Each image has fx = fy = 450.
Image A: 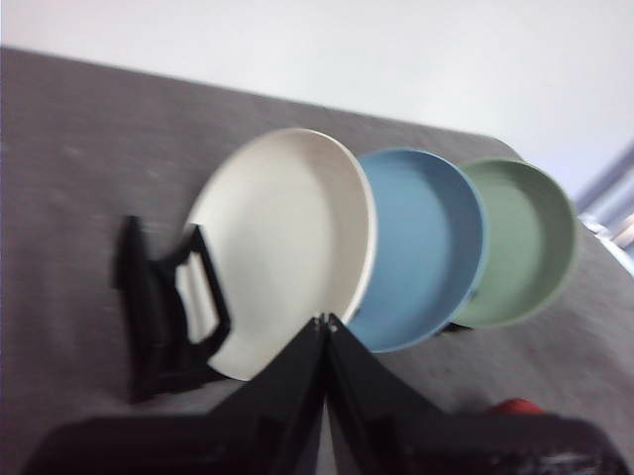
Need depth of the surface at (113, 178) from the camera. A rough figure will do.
0.49 metres.
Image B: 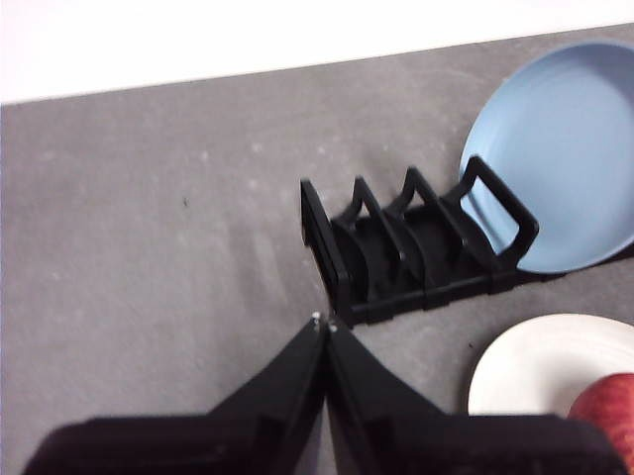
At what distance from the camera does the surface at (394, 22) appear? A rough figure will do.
0.70 metres.
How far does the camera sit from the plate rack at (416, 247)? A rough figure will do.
0.43 metres.
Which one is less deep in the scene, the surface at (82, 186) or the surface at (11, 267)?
The surface at (11, 267).
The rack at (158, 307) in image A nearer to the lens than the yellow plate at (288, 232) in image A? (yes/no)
Yes.
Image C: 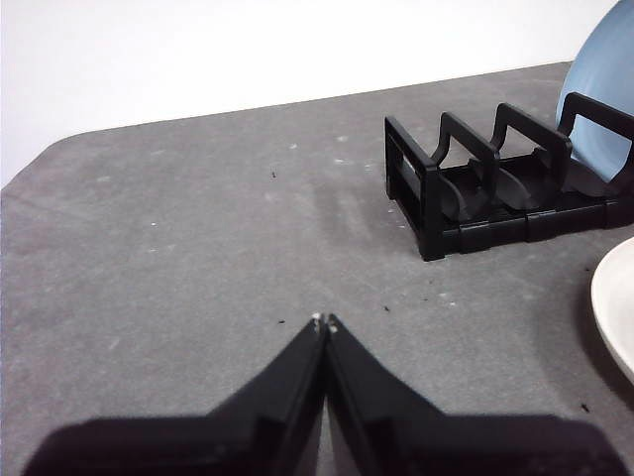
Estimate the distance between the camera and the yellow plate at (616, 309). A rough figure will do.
0.26 metres.
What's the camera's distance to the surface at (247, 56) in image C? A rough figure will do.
0.71 metres.
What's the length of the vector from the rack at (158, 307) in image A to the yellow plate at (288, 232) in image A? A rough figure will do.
0.12 metres.
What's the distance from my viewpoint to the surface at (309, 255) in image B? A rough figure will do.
0.45 metres.
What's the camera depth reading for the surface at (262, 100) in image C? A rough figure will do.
0.75 metres.
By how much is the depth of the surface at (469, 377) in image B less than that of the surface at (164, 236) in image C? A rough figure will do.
0.07 metres.
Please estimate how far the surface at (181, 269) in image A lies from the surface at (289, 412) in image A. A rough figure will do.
0.36 metres.
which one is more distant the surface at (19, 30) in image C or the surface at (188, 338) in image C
The surface at (19, 30) in image C.
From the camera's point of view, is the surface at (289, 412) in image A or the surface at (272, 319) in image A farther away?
The surface at (272, 319) in image A.
